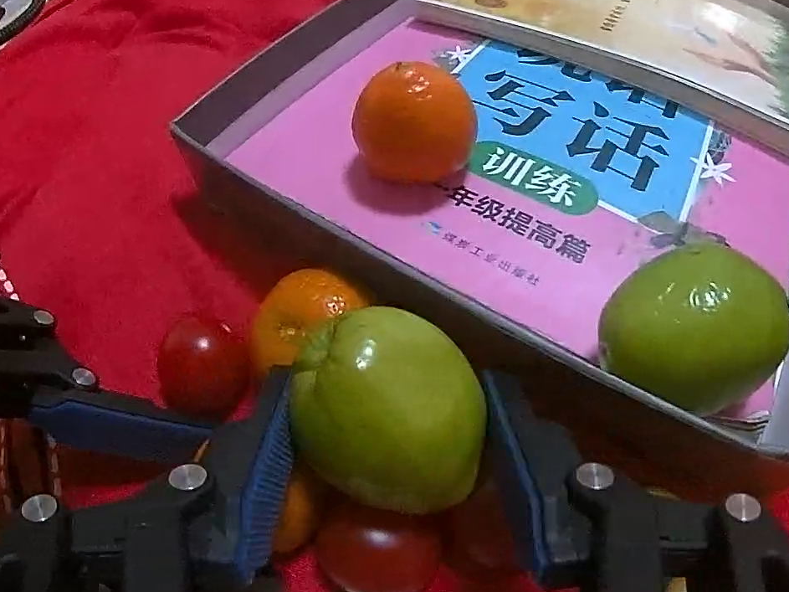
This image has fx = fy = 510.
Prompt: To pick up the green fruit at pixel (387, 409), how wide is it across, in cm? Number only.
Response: 4.0

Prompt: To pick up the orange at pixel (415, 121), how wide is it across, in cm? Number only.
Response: 4.0

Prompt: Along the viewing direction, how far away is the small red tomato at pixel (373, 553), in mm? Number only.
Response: 103

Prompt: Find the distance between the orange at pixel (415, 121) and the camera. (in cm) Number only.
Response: 15.5

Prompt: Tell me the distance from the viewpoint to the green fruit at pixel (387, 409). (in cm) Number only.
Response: 9.0

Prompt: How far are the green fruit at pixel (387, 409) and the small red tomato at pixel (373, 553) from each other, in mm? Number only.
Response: 43

